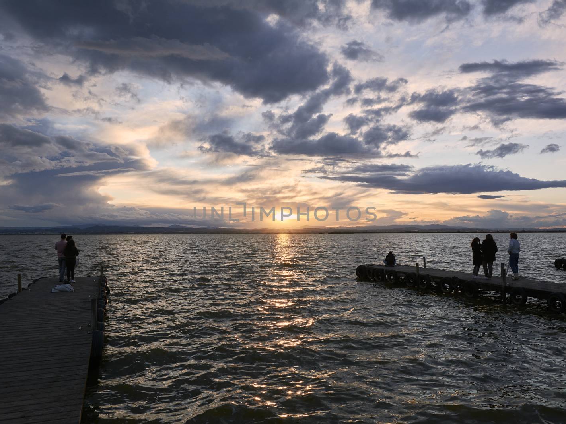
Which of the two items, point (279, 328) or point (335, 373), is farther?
point (279, 328)

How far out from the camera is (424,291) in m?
25.0

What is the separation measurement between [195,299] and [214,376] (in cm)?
1192

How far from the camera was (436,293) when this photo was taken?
24345mm

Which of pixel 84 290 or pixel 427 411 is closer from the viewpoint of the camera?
pixel 427 411

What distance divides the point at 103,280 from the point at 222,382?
16.1m

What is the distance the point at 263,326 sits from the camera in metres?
16.0

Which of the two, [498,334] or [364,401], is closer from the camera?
[364,401]

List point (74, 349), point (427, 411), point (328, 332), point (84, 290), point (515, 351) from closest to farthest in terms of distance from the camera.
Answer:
point (427, 411), point (74, 349), point (515, 351), point (328, 332), point (84, 290)

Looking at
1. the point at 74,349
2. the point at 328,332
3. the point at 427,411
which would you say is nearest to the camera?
the point at 427,411

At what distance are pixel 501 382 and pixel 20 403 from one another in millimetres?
11818

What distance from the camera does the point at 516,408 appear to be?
8.50 metres

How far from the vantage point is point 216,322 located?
16638 mm

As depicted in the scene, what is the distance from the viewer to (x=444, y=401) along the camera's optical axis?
29.1 ft

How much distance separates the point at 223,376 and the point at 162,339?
4625 millimetres

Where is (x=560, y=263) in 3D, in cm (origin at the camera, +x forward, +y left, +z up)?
(3996, -3129, -590)

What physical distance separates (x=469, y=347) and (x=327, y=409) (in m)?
7.17

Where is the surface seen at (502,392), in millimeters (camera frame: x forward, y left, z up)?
(9379, -5819, -4799)

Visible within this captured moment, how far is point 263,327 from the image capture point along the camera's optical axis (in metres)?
15.8

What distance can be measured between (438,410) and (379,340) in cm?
539

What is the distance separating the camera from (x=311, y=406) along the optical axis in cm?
880

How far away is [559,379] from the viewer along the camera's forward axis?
10.0 m

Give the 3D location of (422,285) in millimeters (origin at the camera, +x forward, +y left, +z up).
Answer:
(26096, -10260, -5432)
